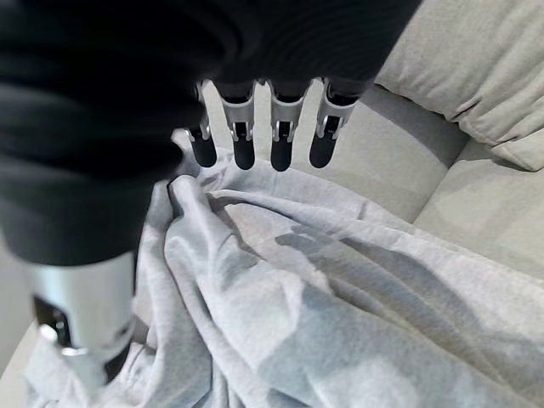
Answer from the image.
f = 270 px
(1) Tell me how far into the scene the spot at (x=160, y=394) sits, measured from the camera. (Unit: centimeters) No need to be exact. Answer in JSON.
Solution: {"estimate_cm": 14}
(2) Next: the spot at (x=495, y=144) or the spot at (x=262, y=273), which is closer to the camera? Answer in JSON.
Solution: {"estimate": "spot at (x=262, y=273)"}
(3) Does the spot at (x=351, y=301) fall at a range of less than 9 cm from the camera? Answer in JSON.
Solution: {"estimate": false}
